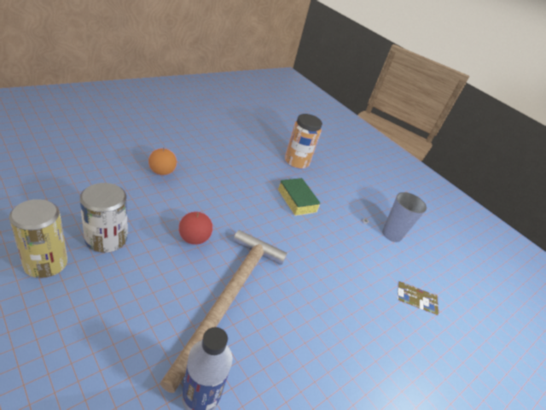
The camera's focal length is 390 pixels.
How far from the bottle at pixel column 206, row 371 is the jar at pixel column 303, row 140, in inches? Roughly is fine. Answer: 26 inches
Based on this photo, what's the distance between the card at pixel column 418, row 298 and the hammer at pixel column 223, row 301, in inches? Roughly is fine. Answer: 16 inches
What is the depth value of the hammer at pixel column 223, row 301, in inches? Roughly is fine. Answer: 26 inches
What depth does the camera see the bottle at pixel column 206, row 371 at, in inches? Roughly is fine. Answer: 19 inches
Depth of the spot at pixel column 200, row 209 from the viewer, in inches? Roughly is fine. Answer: 34 inches
